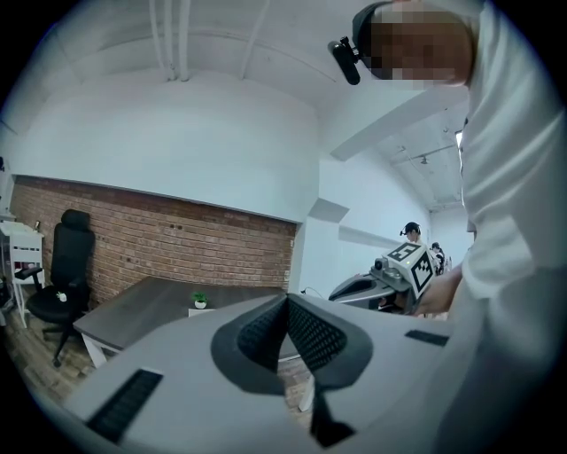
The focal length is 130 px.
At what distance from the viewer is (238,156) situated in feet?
3.412

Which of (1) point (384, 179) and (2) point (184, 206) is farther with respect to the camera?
(1) point (384, 179)

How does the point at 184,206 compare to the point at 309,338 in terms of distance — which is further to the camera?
the point at 184,206

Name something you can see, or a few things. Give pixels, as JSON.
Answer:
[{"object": "black office chair", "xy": [56, 285]}]

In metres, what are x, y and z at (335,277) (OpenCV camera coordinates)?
(0.535, 0.514, 1.301)

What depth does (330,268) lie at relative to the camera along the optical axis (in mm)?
1280

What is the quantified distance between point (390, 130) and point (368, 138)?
0.652ft

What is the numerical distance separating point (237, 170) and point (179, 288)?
3.371ft

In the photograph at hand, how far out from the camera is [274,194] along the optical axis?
45.40 inches

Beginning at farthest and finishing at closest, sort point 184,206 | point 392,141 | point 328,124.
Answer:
point 392,141 > point 328,124 > point 184,206

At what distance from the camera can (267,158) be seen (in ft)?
3.756

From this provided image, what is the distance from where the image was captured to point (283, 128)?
4.053 feet

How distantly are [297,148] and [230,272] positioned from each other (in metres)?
1.386

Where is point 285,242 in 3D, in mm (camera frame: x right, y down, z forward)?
(16, 145, 1320)

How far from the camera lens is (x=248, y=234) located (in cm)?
118.2

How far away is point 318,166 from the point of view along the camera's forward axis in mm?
1150

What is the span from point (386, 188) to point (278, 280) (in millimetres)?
2321

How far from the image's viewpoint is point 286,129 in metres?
1.254
